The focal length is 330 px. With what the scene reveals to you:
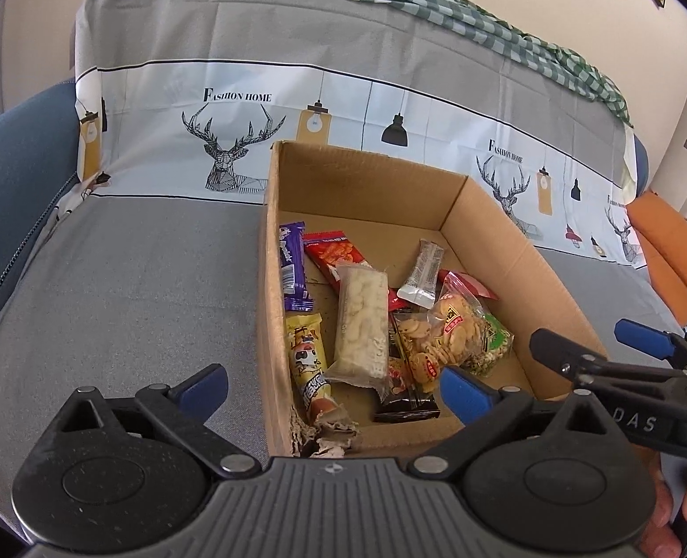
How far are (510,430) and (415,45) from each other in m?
0.70

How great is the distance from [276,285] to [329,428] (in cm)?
9.3

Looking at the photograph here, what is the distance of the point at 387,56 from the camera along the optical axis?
21.13 inches

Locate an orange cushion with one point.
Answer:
(668, 241)

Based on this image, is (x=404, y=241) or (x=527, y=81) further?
(x=527, y=81)

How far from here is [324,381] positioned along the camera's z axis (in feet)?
0.78

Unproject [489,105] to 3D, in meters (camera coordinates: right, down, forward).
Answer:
(0.339, -0.405, 0.633)

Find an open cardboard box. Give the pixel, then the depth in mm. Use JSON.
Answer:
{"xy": [487, 223], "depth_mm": 404}

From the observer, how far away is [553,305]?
295 millimetres

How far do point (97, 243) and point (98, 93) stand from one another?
28.8 centimetres

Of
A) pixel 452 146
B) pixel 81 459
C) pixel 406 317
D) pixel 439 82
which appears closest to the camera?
pixel 81 459

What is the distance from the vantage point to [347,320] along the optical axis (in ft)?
0.88

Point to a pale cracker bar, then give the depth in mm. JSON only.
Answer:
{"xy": [363, 320], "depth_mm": 272}

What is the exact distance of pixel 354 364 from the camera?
0.798ft

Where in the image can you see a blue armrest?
(23, 161)

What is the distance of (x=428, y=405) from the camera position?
24.9cm

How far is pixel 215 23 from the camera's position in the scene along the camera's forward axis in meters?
0.42

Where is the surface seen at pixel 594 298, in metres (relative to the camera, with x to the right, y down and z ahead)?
(0.545, 0.038, 0.562)

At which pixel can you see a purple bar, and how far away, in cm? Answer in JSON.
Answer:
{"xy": [292, 267], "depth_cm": 32.2}

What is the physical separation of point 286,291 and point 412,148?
0.48 meters

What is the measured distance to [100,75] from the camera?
368 mm

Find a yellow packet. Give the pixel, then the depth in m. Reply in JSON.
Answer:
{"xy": [308, 360], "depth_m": 0.245}

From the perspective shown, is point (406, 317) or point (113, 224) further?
point (113, 224)
